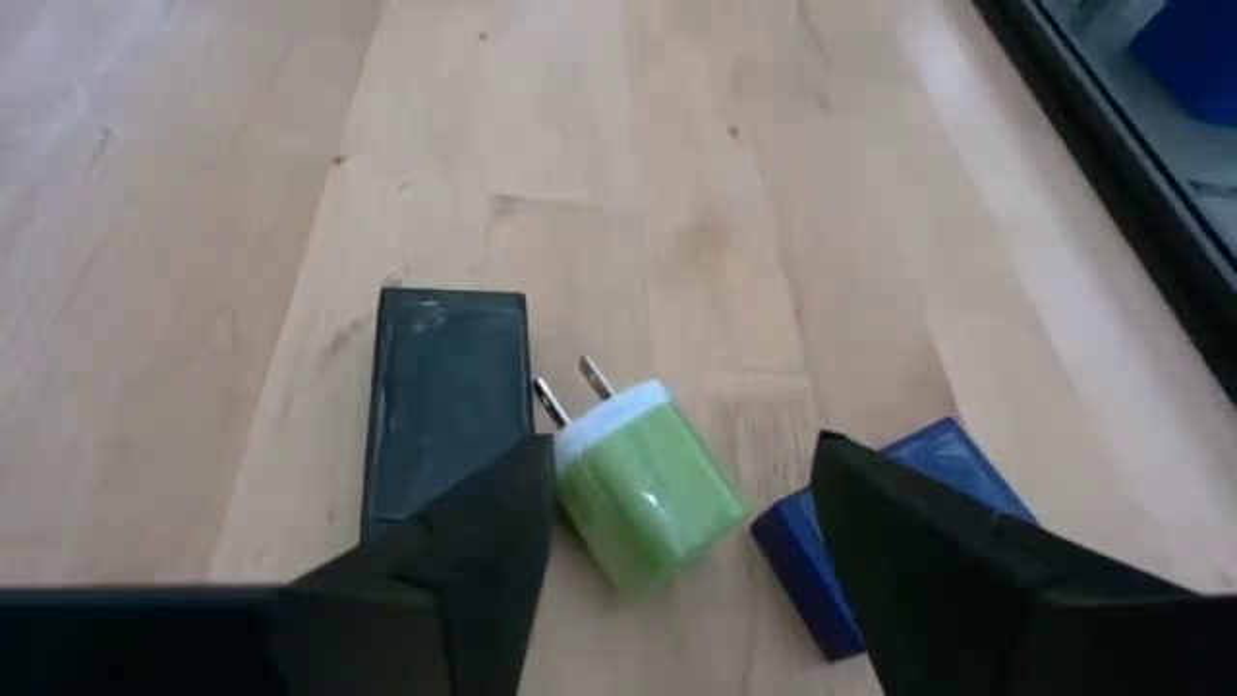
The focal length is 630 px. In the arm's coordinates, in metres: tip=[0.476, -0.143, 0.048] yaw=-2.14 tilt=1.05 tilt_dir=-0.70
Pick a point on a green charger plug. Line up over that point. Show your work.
Green charger plug: at (648, 482)
Where the gripper would land: (651, 507)
Error right in the image ≈ 0.000 m
Error up in the image ≈ 0.004 m
Image right, in the arm's axes = (cos(yaw), sin(yaw)) = (cos(-2.14), sin(-2.14)) = (-0.539, -0.842)
Image up, in the arm's axes = (-sin(yaw), cos(yaw)) = (0.842, -0.539)
Move = error right × image right + error up × image up = 0.000 × (-0.539, -0.842) + 0.004 × (0.842, -0.539) = (0.003, -0.002) m
Target = tip + move = (0.476, -0.143) + (0.003, -0.002) = (0.479, -0.145) m
Distance to move = √(0.003² + (-0.002)²) = 0.004 m
Lined up to begin with (within 0.02 m)? 0.004 < 0.02, so yes
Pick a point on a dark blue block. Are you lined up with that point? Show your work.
Dark blue block: at (951, 459)
Where the gripper would land: (651, 507)
Error right in the image ≈ 0.076 m
Error up in the image ≈ 0.020 m
Image right, in the arm's axes = (cos(yaw), sin(yaw)) = (cos(-2.14), sin(-2.14)) = (-0.539, -0.842)
Image up, in the arm's axes = (-sin(yaw), cos(yaw)) = (0.842, -0.539)
Move = error right × image right + error up × image up = 0.076 × (-0.539, -0.842) + 0.020 × (0.842, -0.539) = (-0.024, -0.075) m
Target = tip + move = (0.476, -0.143) + (-0.024, -0.075) = (0.452, -0.218) m
Distance to move = √((-0.024)² + (-0.075)²) = 0.079 m
Lined up (within 0.02 m)? 0.079 ≥ 0.02, so no
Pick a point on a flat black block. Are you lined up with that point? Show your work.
Flat black block: at (449, 403)
Where the gripper would land: (651, 507)
Error right in the image ≈ -0.043 m
Error up in the image ≈ 0.020 m
Image right, in the arm's axes = (cos(yaw), sin(yaw)) = (cos(-2.14), sin(-2.14)) = (-0.539, -0.842)
Image up, in the arm's axes = (-sin(yaw), cos(yaw)) = (0.842, -0.539)
Move = error right × image right + error up × image up = -0.043 × (-0.539, -0.842) + 0.020 × (0.842, -0.539) = (0.040, 0.025) m
Target = tip + move = (0.476, -0.143) + (0.040, 0.025) = (0.516, -0.118) m
Distance to move = √(0.040² + 0.025²) = 0.047 m
Lined up (within 0.02 m)? 0.047 ≥ 0.02, so no
